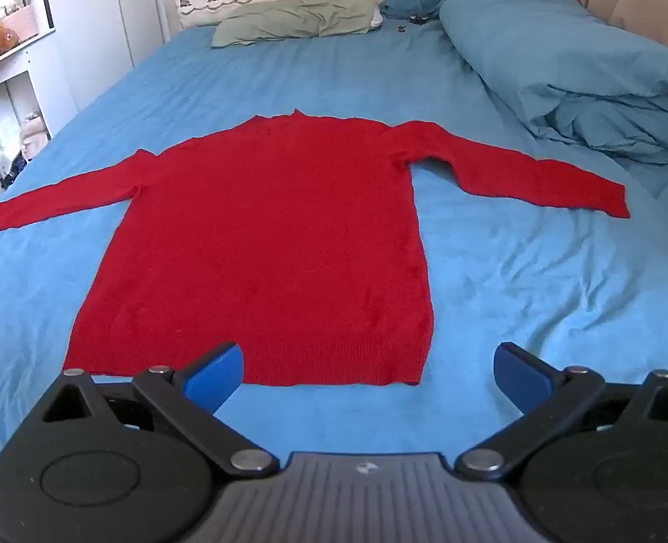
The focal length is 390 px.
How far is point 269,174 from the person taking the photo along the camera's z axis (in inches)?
22.85

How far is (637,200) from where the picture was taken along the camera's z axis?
47.6 centimetres

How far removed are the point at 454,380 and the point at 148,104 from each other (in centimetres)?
100.1

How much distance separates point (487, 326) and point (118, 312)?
1.396 ft

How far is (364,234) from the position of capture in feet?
1.573

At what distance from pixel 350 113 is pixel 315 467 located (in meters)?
0.757

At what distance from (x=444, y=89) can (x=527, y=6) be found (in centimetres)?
32.1

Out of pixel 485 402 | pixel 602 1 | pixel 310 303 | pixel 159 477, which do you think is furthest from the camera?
pixel 602 1

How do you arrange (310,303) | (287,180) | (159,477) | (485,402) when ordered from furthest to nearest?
(287,180) > (310,303) > (485,402) > (159,477)

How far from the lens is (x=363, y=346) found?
0.378 meters

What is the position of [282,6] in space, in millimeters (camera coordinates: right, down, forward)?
(-213, -987, 1218)

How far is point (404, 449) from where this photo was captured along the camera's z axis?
1.010 feet

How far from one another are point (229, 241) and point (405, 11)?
1348 mm

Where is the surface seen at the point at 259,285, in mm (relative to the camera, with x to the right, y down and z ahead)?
(-84, 16, 438)

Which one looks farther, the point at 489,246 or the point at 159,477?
the point at 489,246

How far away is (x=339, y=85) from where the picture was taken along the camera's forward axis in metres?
0.842

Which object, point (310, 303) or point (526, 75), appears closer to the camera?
point (310, 303)

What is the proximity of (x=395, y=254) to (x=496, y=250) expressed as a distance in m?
0.127

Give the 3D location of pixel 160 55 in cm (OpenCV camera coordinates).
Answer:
(-68.4, -81.0, 123.0)

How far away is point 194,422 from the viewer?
0.229 ft

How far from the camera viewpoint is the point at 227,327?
1.324 feet

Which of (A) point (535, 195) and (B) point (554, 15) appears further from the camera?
(B) point (554, 15)

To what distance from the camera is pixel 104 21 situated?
3.848 ft
